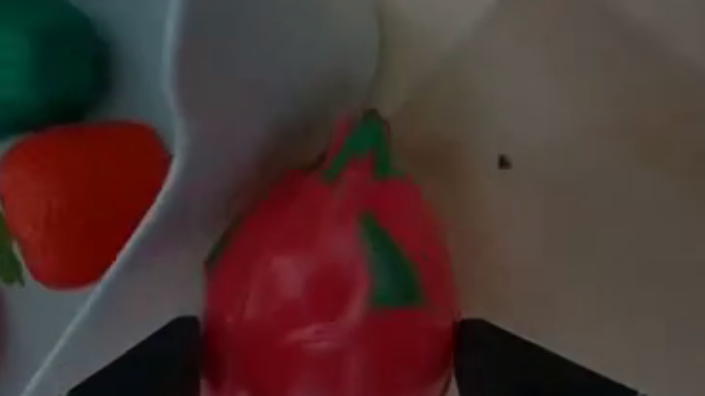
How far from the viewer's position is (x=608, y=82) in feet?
0.41

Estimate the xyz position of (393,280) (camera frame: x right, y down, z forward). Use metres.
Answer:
(0.006, 0.013, 0.096)

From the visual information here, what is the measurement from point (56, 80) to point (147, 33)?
1.04 inches

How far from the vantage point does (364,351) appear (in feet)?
0.30

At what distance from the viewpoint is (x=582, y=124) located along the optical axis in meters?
0.13

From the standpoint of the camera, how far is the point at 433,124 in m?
0.14

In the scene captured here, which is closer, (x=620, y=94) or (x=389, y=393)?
(x=389, y=393)

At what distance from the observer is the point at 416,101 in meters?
0.14

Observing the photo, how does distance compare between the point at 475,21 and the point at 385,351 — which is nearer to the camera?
the point at 385,351

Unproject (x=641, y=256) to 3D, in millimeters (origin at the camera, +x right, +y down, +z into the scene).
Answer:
(54, 11, 123)

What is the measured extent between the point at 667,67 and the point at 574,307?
0.156 feet

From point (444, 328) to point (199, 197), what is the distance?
0.156 ft

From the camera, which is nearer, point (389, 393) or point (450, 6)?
point (389, 393)

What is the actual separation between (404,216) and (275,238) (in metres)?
0.02

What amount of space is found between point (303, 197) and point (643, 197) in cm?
6.6

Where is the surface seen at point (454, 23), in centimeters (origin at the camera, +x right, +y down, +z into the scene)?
(2.1, -3.6, 13.5)

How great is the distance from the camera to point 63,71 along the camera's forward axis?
15.0cm

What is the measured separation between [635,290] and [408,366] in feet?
0.17

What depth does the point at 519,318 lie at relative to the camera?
0.429 feet

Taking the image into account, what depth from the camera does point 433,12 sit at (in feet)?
0.45

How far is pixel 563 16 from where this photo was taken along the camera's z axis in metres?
0.13
